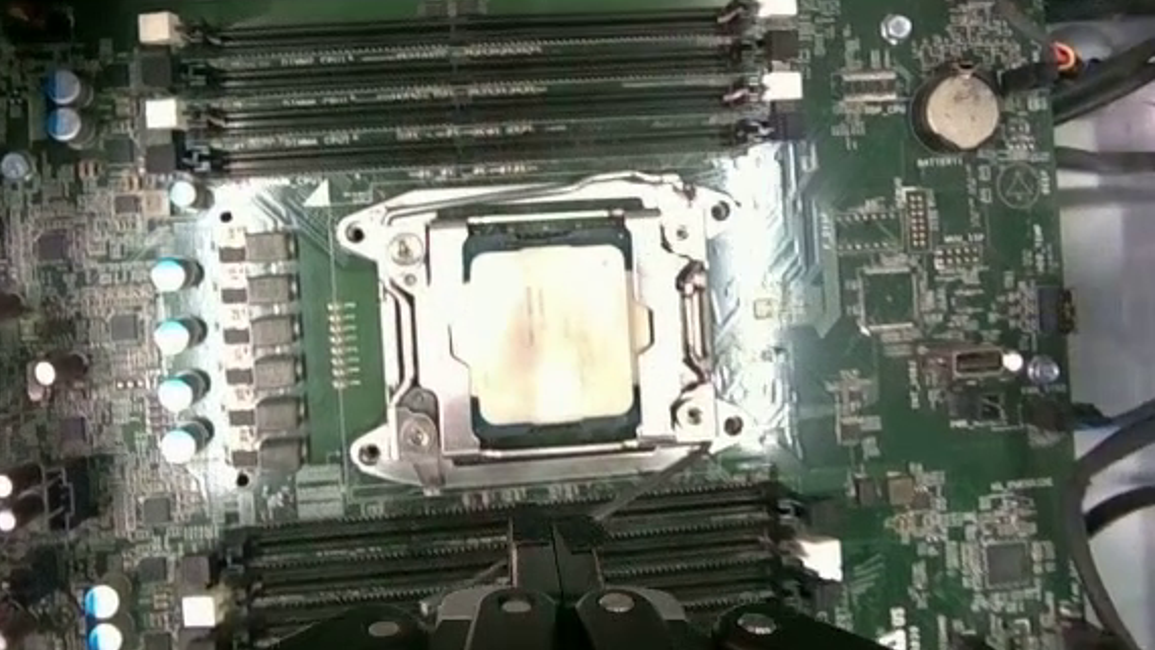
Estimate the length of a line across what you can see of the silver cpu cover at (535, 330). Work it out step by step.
True size ≈ 8.3 cm
Edges: (384, 342), (713, 318)
Apparent size = √((713 - 384)² + (342 - 318)²) = 330 px
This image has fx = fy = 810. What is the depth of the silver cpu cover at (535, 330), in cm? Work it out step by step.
Depth = focal length × true size / apparent size = 810 × 8.3 / 330 = 20.4 cm
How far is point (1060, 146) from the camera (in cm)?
23.0
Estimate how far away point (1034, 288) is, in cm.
21.7
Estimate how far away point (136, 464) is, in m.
0.199
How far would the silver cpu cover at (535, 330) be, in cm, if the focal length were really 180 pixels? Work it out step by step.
Depth = focal length × true size / apparent size = 180 × 8.3 / 330 = 4.5 cm
